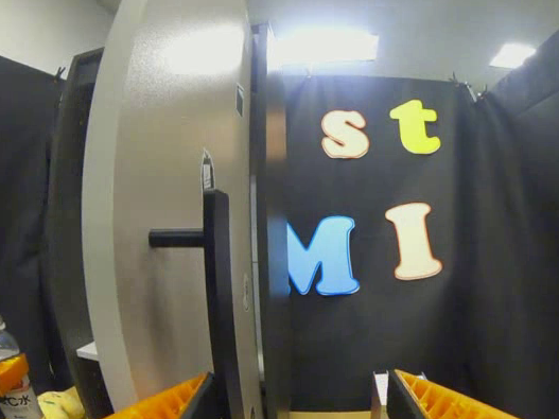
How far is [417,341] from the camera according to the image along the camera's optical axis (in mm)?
1006

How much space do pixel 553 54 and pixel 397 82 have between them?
0.798 m

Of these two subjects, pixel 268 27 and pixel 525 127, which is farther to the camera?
pixel 525 127

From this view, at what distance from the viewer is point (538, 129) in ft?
2.517

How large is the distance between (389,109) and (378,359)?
111.9cm

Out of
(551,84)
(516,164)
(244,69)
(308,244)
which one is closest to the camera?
(244,69)

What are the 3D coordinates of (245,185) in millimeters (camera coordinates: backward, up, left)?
(-422, 35, 43)

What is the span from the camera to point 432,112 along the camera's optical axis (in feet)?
4.283

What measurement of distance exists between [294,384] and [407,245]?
680mm

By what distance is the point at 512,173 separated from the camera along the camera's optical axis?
897mm

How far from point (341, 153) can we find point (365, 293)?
60.2 centimetres

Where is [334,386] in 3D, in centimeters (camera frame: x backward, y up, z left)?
(-99.6, -68.1, -18.0)

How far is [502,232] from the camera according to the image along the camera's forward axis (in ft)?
3.013

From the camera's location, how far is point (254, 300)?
17.53 inches

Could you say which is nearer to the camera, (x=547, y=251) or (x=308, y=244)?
(x=547, y=251)

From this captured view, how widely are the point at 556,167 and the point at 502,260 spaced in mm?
380

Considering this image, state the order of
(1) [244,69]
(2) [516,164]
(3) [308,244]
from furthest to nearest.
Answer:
(3) [308,244], (2) [516,164], (1) [244,69]

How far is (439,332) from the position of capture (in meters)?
1.000

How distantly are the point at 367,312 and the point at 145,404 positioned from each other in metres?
1.080

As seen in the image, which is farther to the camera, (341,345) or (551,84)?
(341,345)

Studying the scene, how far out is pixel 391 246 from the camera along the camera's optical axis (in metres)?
1.137

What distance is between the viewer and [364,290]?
109.9 centimetres

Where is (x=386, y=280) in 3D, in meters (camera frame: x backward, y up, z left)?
(-1.098, -0.276, -0.367)
